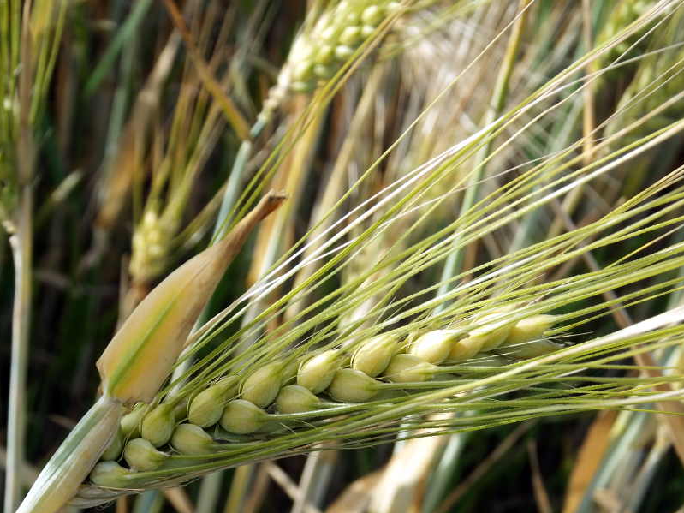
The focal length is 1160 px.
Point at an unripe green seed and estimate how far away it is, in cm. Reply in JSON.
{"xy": [353, 385], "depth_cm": 16.8}
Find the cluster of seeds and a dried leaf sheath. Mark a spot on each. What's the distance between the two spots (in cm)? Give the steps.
Cluster of seeds: pixel (310, 391), depth: about 16.8 cm
Dried leaf sheath: pixel (169, 316), depth: about 15.5 cm
Offset across the image: about 2.1 cm
Depth offset = 16.8 - 15.5 = 1.3 cm
Distance = sqrt(offset across the image^2 + depth offset^2) = sqrt(2.1^2 + 1.3^2) = 2.5 cm
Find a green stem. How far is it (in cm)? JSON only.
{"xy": [443, 286], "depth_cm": 24.3}
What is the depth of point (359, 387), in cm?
16.8
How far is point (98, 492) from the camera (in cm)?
16.3
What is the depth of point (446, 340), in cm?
16.7
